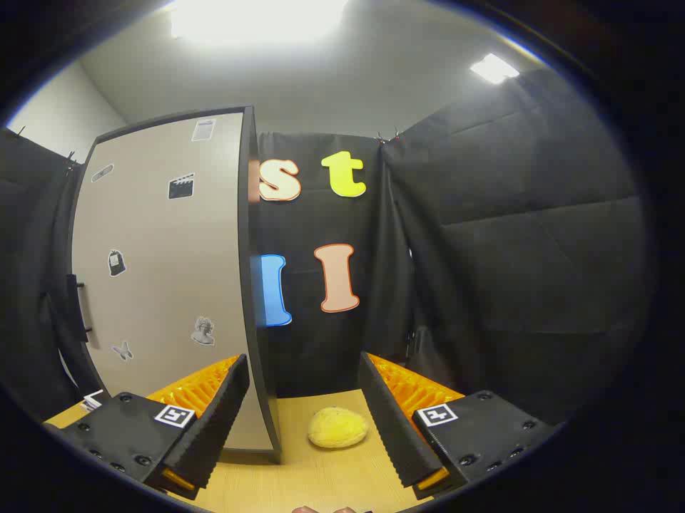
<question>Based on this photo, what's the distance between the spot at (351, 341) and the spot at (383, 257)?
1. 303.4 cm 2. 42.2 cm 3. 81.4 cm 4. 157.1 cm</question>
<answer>2</answer>
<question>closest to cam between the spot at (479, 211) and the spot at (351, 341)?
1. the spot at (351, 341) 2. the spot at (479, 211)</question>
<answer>2</answer>
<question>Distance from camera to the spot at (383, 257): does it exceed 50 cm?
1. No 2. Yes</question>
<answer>2</answer>
